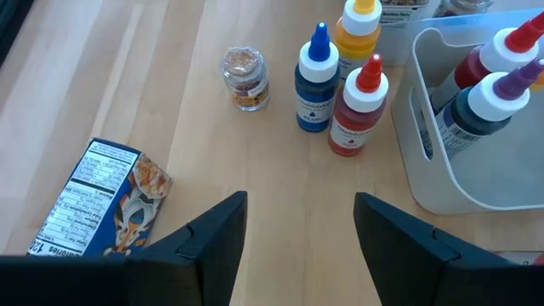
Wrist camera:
### If the image were flipped vertically, which would be further left, the small spice jar at (x=244, y=68) or the red bottle at (x=359, y=106)?
A. the red bottle
B. the small spice jar
B.

### To move the red bottle at (x=359, y=106) to the centre of the picture, should it be slid right or left?
A. right
B. left
B.

